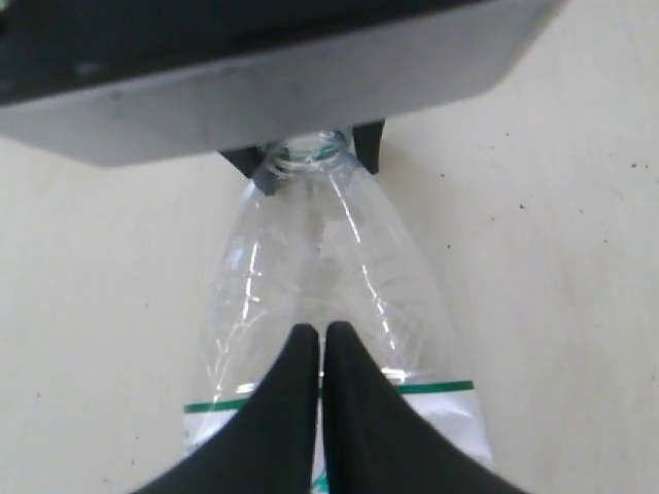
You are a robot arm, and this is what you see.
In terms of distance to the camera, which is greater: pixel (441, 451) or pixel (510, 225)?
pixel (510, 225)
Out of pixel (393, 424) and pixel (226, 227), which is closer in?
pixel (393, 424)
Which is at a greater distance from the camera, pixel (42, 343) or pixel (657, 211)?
pixel (42, 343)
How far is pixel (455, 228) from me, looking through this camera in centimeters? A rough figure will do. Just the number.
18
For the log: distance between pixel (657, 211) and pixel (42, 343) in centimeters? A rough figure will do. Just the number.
22
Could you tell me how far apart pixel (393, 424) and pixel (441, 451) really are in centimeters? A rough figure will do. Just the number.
1
